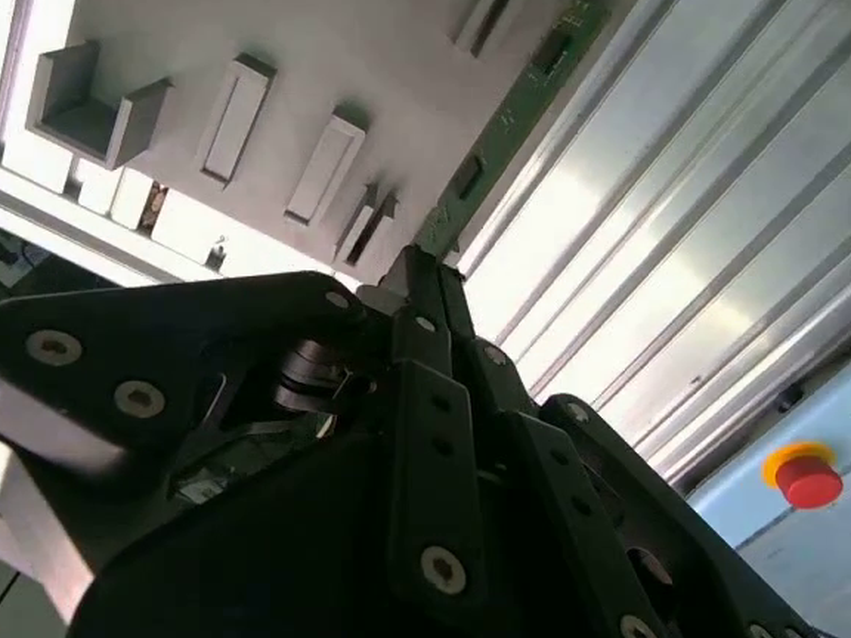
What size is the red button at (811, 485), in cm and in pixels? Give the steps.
Physical span ≈ 2.8 cm
Edge pixels: (798, 458), (822, 506)
Span in pixels = √((822 - 798)² + (506 - 458)²) = 54 px
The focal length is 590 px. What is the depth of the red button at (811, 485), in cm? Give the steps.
Depth = focal length · physical span / span in pixels = 590 · 2.8 / 54 = 30.6 cm
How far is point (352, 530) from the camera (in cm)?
7.3
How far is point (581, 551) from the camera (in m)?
0.075
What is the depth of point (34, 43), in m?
0.265
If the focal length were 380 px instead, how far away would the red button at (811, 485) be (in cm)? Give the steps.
Depth = focal length · physical span / span in pixels = 380 · 2.8 / 54 = 19.7 cm
